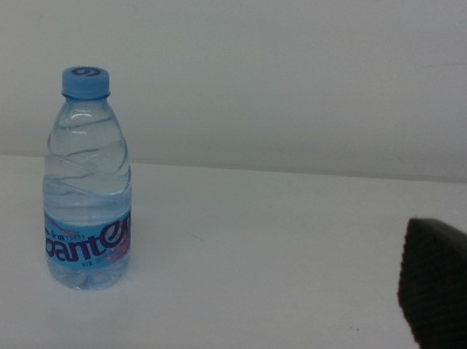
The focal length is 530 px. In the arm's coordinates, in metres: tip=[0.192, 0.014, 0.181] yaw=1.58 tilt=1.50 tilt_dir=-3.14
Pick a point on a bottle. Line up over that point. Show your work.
Bottle: pixel (87, 170)
Spot straight below the gripper: below the image
Error right in the image ≈ -0.055 m
Error up in the image ≈ 0.226 m
Image right, in the arm's axes = (cos(yaw), sin(yaw)) = (cos(1.58), sin(1.58)) = (-0.009, 1.000)
Image up, in the arm's axes = (-sin(yaw), cos(yaw)) = (-1.000, -0.009)
Move = error right × image right + error up × image up = -0.055 × (-0.009, 1.000) + 0.226 × (-1.000, -0.009) = (-0.226, -0.057) m
Goal = tip + move = (0.192, 0.014) + (-0.226, -0.057) = (-0.034, -0.043) m
Length of the move = √((-0.226)² + (-0.057)²) = 0.233 m
Lined up before moving (within 0.02 m)? 0.233 ≥ 0.02, so no
